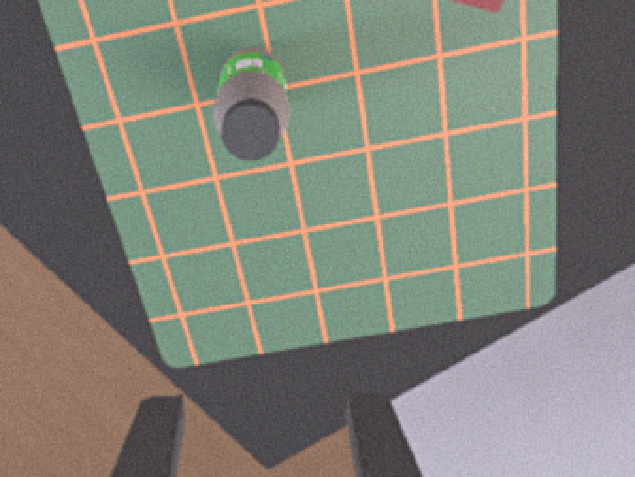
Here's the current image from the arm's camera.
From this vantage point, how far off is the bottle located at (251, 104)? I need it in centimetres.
Depth: 29.9 cm.
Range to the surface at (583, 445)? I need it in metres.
Approximately 0.675 m.
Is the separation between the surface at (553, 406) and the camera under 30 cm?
no
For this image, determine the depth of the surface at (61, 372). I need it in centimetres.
That's 150.7 cm.
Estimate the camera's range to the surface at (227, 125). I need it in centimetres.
Close to 30.2 cm.
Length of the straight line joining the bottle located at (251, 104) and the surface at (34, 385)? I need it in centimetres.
Looks like 147.2 cm.
